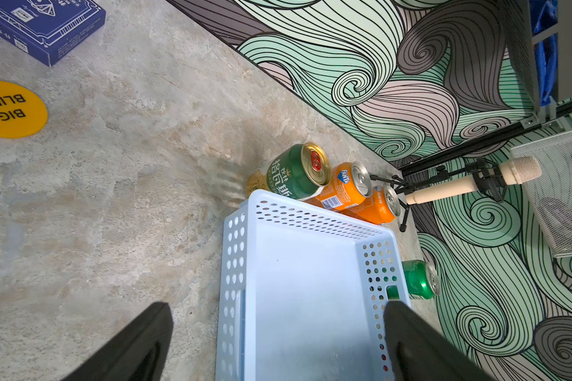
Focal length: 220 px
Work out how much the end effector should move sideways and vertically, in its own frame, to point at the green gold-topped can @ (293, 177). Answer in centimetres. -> 2.0 cm to the right, then 2.2 cm down.
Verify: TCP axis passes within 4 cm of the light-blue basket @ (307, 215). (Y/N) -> N.
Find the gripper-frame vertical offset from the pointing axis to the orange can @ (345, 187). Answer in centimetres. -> 6.0 cm down.
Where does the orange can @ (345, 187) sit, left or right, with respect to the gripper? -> Right.
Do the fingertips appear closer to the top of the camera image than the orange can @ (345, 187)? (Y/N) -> N.
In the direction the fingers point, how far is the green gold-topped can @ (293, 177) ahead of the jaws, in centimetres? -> 17.6 cm.
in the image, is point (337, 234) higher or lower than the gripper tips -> Higher.
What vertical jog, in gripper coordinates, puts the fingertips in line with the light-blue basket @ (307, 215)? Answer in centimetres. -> 8.4 cm down.
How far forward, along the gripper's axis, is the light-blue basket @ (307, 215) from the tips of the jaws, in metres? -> 0.195 m.
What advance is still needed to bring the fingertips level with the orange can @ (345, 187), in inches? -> 8.9 in.
